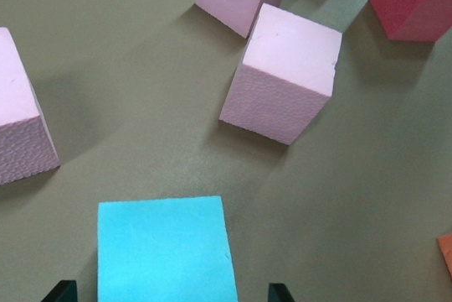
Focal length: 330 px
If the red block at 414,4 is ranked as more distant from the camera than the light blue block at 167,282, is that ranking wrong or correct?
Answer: Correct.
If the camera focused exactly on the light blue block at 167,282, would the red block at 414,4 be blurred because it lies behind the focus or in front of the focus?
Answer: Behind the focus.
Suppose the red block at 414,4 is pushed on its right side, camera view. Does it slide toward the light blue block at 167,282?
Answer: Yes.
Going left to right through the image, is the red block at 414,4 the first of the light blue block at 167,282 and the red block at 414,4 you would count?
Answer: No.
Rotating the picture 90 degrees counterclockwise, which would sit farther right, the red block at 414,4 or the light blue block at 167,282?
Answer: The light blue block.
